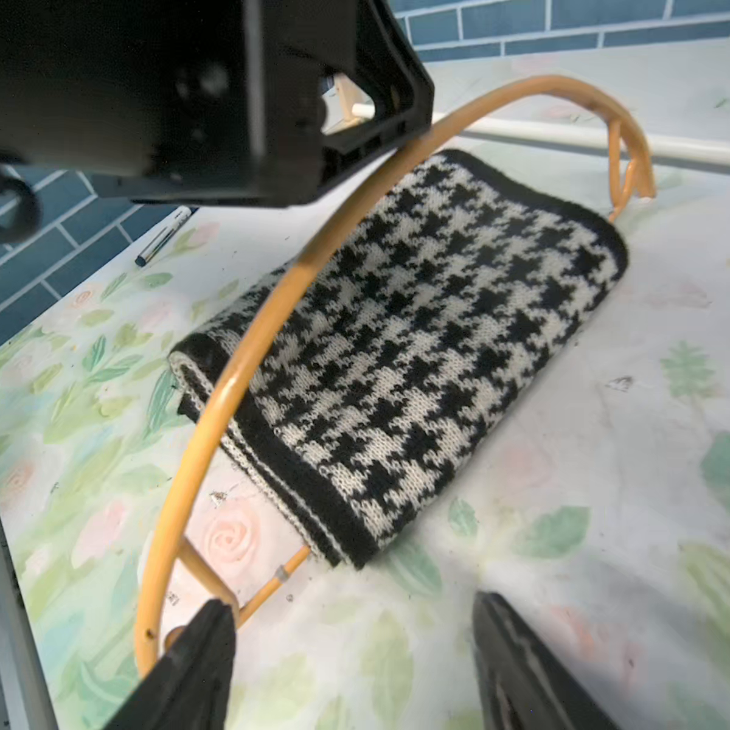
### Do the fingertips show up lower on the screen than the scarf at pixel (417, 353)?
yes

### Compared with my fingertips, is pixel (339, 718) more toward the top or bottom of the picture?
bottom

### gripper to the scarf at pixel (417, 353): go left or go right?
right

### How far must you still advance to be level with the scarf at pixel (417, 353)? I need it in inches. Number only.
4.7

